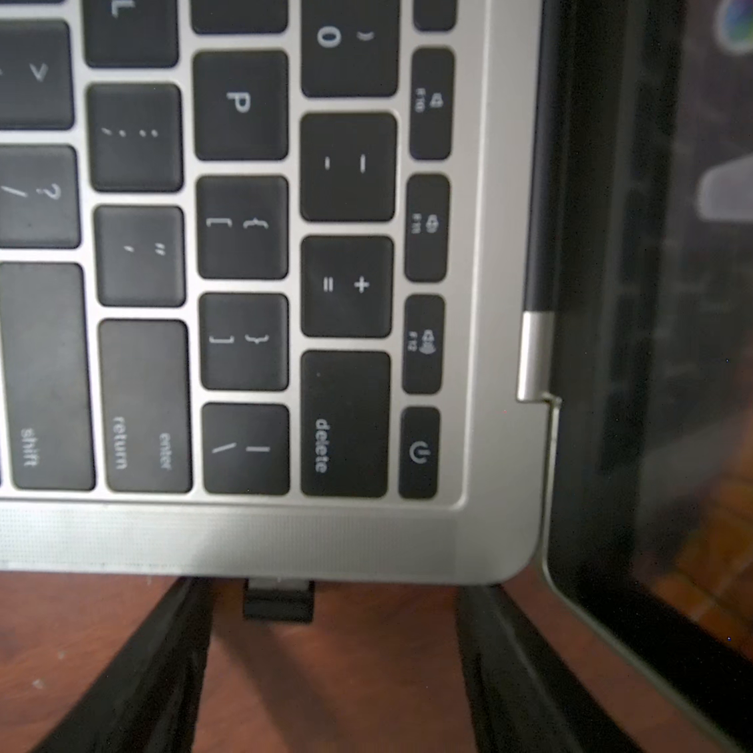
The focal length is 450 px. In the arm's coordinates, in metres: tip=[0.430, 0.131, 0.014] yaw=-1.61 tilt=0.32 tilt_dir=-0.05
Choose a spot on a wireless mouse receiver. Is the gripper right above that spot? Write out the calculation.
Wireless mouse receiver: pixel (278, 599)
Spot straight below the gripper: (338, 596)
Error right in the image ≈ -0.011 m
Error up in the image ≈ 0.005 m
Image right, in the arm's axes = (cos(yaw), sin(yaw)) = (cos(-1.61), sin(-1.61)) = (-0.039, -0.999)
Image up, in the arm's axes = (-sin(yaw), cos(yaw)) = (0.999, -0.039)
Move = error right × image right + error up × image up = -0.011 × (-0.039, -0.999) + 0.005 × (0.999, -0.039) = (0.005, 0.011) m
Target = tip + move = (0.430, 0.131) + (0.005, 0.011) = (0.435, 0.142) m
Length of the move = √(0.005² + 0.011²) = 0.012 m
Lined up (within 0.02 m)? 0.012 < 0.02, so yes
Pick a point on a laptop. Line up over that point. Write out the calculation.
Laptop: pixel (201, 534)
Spot straight below the gripper: (338, 596)
Error right in the image ≈ -0.025 m
Error up in the image ≈ 0.020 m
Image right, in the arm's axes = (cos(yaw), sin(yaw)) = (cos(-1.61), sin(-1.61)) = (-0.039, -0.999)
Image up, in the arm's axes = (-sin(yaw), cos(yaw)) = (0.999, -0.039)
Move = error right × image right + error up × image up = -0.025 × (-0.039, -0.999) + 0.020 × (0.999, -0.039) = (0.021, 0.024) m
Target = tip + move = (0.430, 0.131) + (0.021, 0.024) = (0.451, 0.155) m
Length of the move = √(0.021² + 0.024²) = 0.032 m
Lined up to begin with (within 0.02 m)? 0.032 ≥ 0.02, so no
